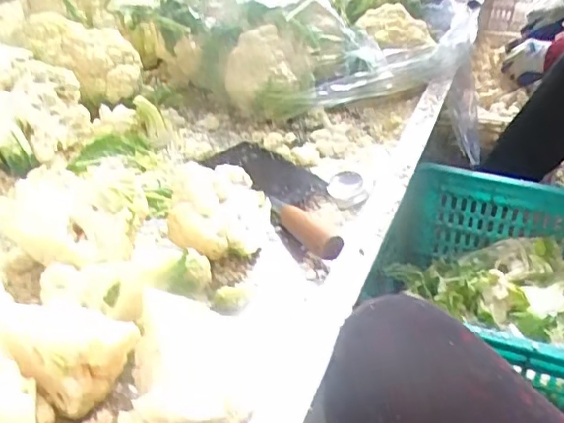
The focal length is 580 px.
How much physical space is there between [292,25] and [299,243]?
0.35m

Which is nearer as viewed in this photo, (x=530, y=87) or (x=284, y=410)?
(x=284, y=410)

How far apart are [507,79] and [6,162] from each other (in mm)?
971

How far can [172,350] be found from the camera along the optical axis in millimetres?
456

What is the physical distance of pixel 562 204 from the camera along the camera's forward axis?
0.88 m

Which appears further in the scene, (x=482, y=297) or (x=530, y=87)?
(x=530, y=87)

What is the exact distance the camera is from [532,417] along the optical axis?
1.275ft

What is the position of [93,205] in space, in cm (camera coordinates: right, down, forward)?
(-19.0, -0.6, 58.8)

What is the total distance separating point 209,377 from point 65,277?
191 millimetres

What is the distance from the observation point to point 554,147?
98.4cm

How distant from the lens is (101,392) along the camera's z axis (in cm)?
46.2

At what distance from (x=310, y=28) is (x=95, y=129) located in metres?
0.33

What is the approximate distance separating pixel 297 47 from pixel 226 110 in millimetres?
160

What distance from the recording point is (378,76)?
84.6 cm

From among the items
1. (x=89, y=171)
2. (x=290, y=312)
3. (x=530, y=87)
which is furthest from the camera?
(x=530, y=87)

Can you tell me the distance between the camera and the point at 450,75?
2.960 feet

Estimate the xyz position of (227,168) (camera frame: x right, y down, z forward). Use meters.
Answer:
(-0.060, -0.047, 0.645)

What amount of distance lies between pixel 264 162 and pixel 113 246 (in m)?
0.26

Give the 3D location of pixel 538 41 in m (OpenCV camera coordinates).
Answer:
(0.536, -0.354, 1.205)

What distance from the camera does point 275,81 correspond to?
82.7 cm

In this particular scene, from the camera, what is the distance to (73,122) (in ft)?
2.62

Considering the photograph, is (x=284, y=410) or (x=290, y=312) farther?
(x=290, y=312)

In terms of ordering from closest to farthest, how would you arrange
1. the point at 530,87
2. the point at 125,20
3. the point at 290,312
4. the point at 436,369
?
the point at 436,369
the point at 290,312
the point at 125,20
the point at 530,87
